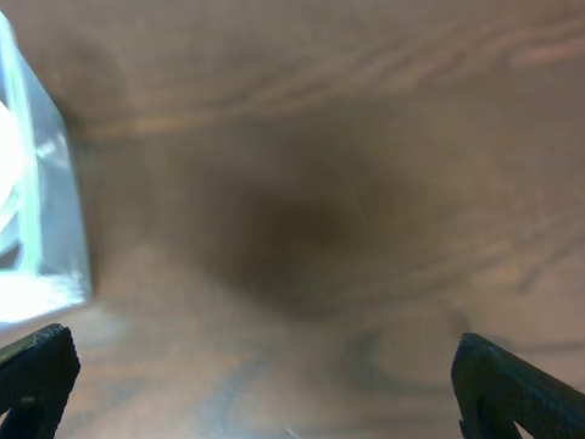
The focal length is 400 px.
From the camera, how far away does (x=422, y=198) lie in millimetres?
302

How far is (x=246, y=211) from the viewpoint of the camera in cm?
29.0

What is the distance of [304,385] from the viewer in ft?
0.82

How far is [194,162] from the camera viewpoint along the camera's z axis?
301mm

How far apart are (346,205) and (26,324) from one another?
0.24m

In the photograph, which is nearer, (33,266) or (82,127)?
(33,266)

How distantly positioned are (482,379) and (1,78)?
310 millimetres

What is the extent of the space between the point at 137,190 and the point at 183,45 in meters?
0.14

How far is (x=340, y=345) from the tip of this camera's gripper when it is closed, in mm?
178

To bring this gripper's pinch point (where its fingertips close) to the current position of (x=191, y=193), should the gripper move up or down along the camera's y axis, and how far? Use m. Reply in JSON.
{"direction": "up", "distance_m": 0.054}

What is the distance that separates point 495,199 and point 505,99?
0.305ft

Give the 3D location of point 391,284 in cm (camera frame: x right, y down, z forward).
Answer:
(6.7, 4.5, 27.8)

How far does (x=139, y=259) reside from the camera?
0.27 metres

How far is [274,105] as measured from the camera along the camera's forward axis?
32.4cm

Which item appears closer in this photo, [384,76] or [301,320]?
[301,320]

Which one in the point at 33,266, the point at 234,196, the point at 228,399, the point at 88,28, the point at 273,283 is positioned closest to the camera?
the point at 33,266

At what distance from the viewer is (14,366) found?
6.9 cm

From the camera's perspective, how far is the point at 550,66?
35.2 cm

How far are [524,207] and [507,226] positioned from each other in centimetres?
2.1

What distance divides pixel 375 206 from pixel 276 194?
0.243 feet

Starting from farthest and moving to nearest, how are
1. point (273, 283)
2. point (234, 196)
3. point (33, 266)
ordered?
point (234, 196)
point (273, 283)
point (33, 266)

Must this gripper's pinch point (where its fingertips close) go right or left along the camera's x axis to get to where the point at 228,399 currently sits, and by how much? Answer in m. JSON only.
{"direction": "left", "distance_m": 0.032}

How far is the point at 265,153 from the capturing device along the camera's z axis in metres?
0.31

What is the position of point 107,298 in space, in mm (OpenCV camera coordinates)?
(-127, 54, 261)

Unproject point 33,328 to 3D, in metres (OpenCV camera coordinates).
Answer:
(-0.174, 0.073, 0.250)

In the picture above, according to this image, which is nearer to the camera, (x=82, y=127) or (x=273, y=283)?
(x=273, y=283)

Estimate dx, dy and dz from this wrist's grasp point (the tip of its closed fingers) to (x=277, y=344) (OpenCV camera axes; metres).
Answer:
(-0.002, 0.047, 0.164)
